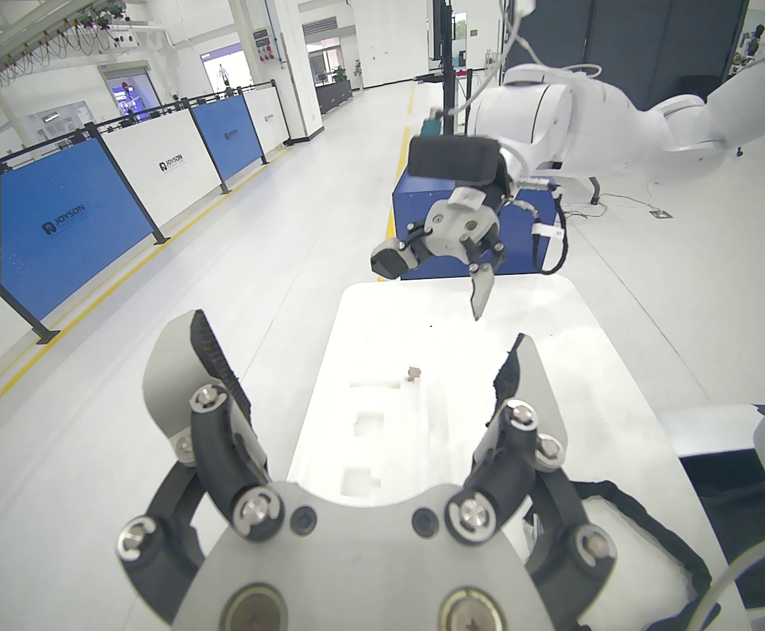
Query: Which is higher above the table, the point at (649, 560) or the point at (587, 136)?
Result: the point at (587, 136)
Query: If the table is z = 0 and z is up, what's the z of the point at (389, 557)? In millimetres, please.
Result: 406 mm
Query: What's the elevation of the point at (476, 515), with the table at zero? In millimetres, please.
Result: 404 mm
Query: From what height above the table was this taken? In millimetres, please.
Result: 474 mm
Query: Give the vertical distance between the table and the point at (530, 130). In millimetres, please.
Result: 408 mm
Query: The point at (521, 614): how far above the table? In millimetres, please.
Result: 403 mm
